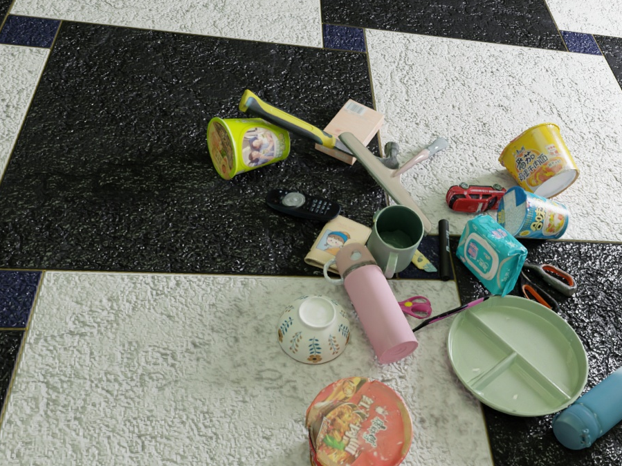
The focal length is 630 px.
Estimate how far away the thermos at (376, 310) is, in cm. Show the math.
Opposite edges: (338, 251), (406, 356)
True size parallel to the image plane ≈ 19.7 cm
Apparent size = √((406 − 338)² + (356 − 251)²) = 125 px
Distance = focal length × true size ÷ apparent size = 630 × 19.7 ÷ 125 = 99.3 cm
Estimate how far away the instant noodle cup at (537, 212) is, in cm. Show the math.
Opposite edges: (498, 204), (565, 231)
True size parallel to the image plane ≈ 13.6 cm
Apparent size = √((565 − 498)² + (231 − 204)²) = 72 px
Distance = focal length × true size ÷ apparent size = 630 × 13.6 ÷ 72 = 119.0 cm
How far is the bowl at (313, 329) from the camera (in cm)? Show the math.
Opposite edges: (277, 329), (349, 329)
True size parallel to the image plane ≈ 11.1 cm
Apparent size = 349 − 277 = 72 px
Distance = focal length × true size ÷ apparent size = 630 × 11.1 ÷ 72 = 97.1 cm
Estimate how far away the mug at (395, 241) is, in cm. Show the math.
Opposite edges: (415, 212), (384, 274)
True size parallel to the image plane ≈ 11.6 cm
Apparent size = √((415 − 384)² + (274 − 212)²) = 69 px
Distance = focal length × true size ÷ apparent size = 630 × 11.6 ÷ 69 = 105.9 cm
